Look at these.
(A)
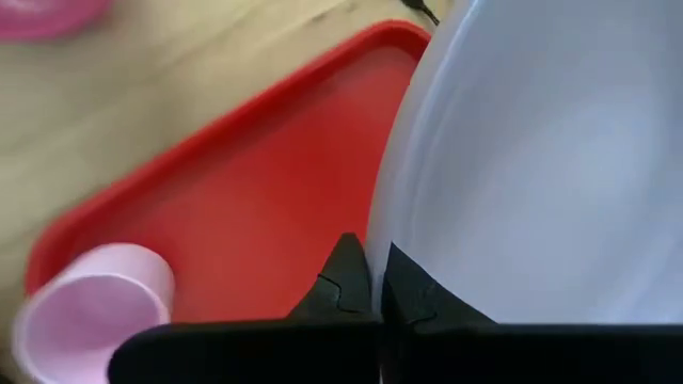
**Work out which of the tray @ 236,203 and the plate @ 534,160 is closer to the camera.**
The plate.

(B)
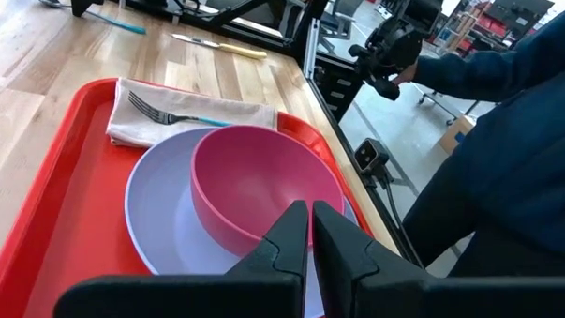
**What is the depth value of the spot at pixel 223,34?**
Approx. 74.8 centimetres.

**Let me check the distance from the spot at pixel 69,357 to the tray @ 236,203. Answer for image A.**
Approx. 17.6 centimetres.

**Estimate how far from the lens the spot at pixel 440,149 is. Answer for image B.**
Approx. 279.8 centimetres.

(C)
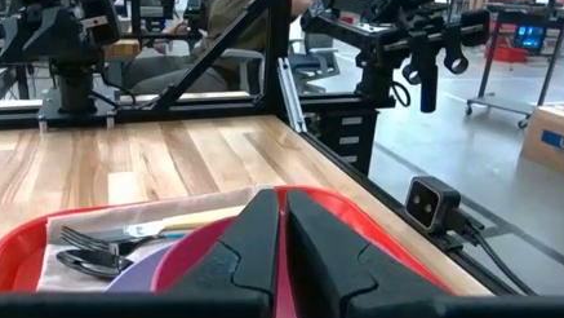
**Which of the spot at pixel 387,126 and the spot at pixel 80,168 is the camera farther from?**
The spot at pixel 387,126.

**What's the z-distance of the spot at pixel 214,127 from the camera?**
Approx. 74.2 centimetres.

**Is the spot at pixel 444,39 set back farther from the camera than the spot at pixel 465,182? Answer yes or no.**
No.

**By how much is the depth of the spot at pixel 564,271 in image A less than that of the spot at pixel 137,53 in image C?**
152.0 centimetres.

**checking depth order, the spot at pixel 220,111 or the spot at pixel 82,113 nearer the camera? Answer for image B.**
The spot at pixel 82,113.

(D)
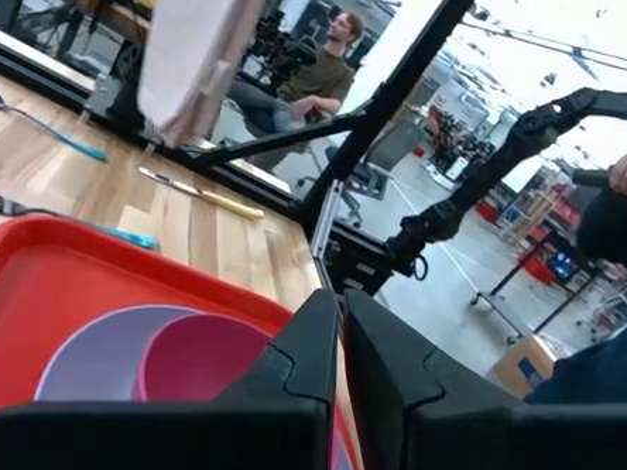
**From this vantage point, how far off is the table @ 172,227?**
Approx. 61.0 centimetres.

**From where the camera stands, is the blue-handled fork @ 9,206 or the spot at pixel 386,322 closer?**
The spot at pixel 386,322.

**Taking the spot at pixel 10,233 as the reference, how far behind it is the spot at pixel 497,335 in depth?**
Approx. 312.1 centimetres.

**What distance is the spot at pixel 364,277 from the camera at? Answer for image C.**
Approx. 6.5 centimetres.

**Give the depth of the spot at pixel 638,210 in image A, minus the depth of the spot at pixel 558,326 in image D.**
-351.1 centimetres.

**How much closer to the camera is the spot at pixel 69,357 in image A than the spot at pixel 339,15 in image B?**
302.9 centimetres.

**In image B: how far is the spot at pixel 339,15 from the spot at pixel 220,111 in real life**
Approx. 325.5 centimetres.

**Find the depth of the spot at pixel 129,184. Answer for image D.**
Approx. 63.6 centimetres.

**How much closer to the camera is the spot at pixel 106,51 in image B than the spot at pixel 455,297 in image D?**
319.7 centimetres.

